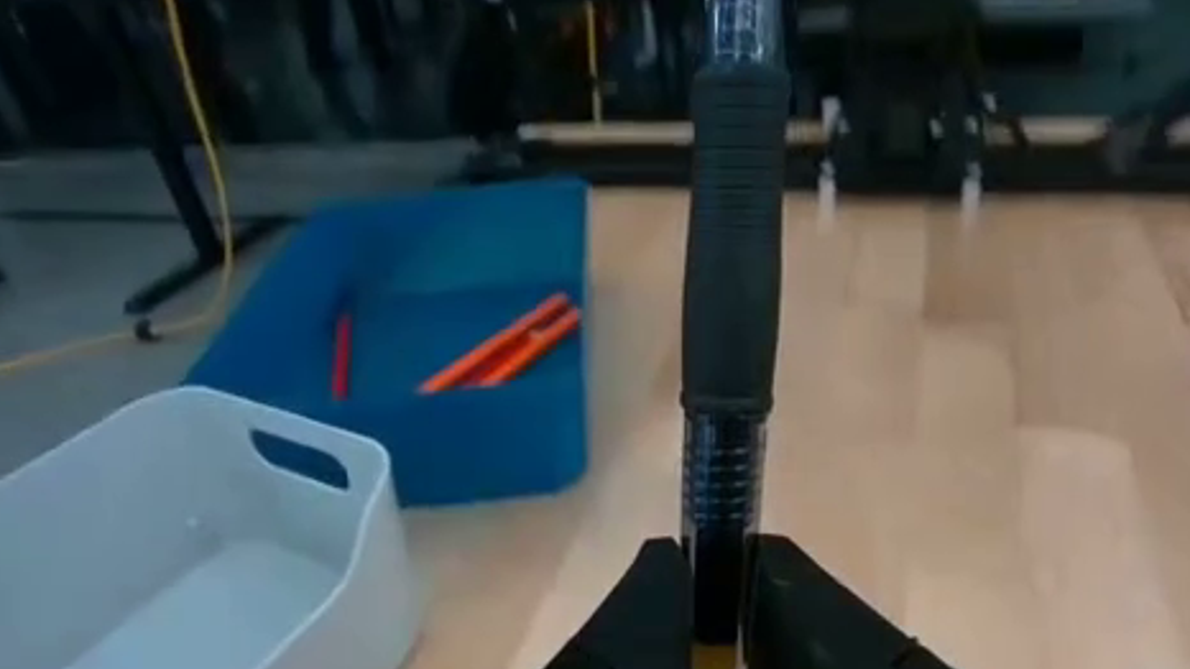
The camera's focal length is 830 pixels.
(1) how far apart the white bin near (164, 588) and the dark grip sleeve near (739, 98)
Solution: About 362 mm
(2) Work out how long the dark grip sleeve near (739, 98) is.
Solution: About 37 mm
